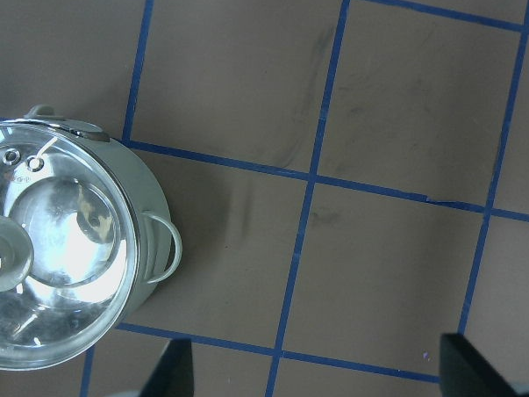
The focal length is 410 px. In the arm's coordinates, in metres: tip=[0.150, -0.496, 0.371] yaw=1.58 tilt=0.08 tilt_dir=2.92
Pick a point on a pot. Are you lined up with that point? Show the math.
Pot: at (89, 233)
Going straight down, the gripper lands at: (288, 233)
Gap right in the image ≈ -0.240 m
Gap up in the image ≈ 0.010 m
Image right, in the arm's axes = (cos(yaw), sin(yaw)) = (cos(1.58), sin(1.58)) = (-0.009, 1.000)
Image up, in the arm's axes = (-sin(yaw), cos(yaw)) = (-1.000, -0.009)
Move = gap right × image right + gap up × image up = -0.240 × (-0.009, 1.000) + 0.010 × (-1.000, -0.009) = (-0.008, -0.240) m
Target = tip + move = (0.150, -0.496) + (-0.008, -0.240) = (0.142, -0.736) m
Distance to move = √((-0.008)² + (-0.240)²) = 0.240 m
Lined up (within 0.02 m)? 0.240 ≥ 0.02, so no
